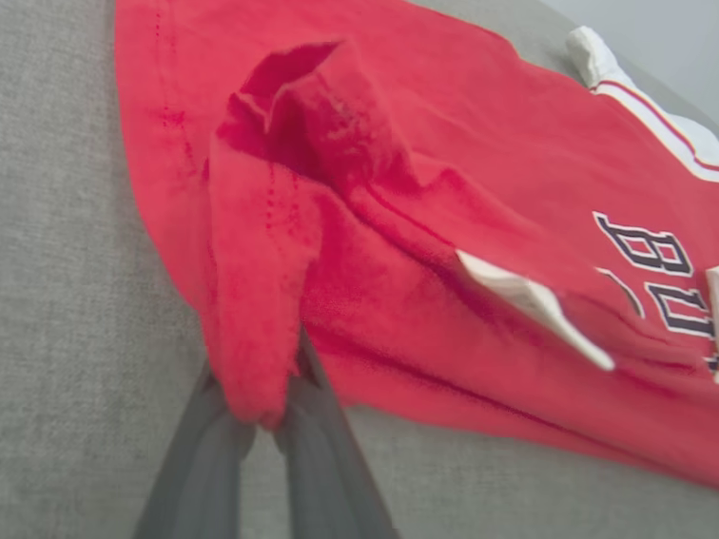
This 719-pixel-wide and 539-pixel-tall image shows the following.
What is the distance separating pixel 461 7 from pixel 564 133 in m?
0.098

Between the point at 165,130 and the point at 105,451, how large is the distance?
0.088 meters

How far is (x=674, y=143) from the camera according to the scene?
1.143 feet

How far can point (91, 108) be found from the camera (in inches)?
4.71

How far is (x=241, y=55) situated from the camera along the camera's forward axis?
0.509ft

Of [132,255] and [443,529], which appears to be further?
[443,529]

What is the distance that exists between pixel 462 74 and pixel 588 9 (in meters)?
0.554

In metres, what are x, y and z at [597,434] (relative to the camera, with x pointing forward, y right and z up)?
(0.191, 0.089, -0.063)

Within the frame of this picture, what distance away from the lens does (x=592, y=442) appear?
0.193 m

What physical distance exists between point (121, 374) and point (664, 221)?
301mm

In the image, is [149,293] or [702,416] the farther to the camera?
[702,416]

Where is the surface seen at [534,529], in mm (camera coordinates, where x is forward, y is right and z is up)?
(164, 58, -88)

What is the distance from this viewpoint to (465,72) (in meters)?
0.239

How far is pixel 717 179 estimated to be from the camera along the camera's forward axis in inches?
14.40

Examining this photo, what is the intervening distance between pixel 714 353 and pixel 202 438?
27.7cm

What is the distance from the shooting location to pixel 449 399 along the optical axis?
15.6 centimetres

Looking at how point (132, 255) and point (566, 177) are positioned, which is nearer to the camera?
point (132, 255)

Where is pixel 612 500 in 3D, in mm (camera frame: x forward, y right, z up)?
(191, 96, -88)

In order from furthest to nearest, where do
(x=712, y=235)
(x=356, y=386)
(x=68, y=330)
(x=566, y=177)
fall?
1. (x=712, y=235)
2. (x=566, y=177)
3. (x=356, y=386)
4. (x=68, y=330)

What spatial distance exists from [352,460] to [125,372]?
6.2 cm

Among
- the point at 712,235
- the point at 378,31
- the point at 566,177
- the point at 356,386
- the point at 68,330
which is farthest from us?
the point at 712,235

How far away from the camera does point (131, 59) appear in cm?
13.3

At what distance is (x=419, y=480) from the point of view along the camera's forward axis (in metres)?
0.142
